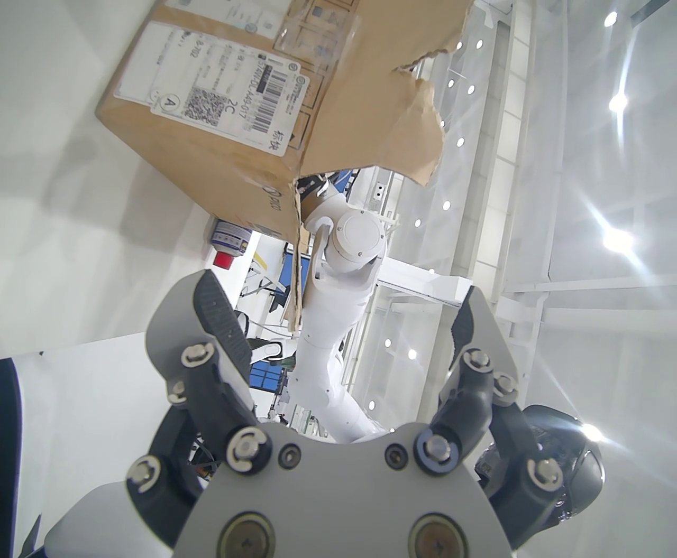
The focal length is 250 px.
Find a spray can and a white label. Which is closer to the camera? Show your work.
Spray can: pixel (231, 239), depth ≈ 47.1 cm
White label: pixel (224, 87), depth ≈ 18.8 cm
Depths: 18.8 < 47.1
Answer: white label
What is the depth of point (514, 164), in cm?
538.1
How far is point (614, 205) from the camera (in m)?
3.58
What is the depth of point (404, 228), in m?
6.83
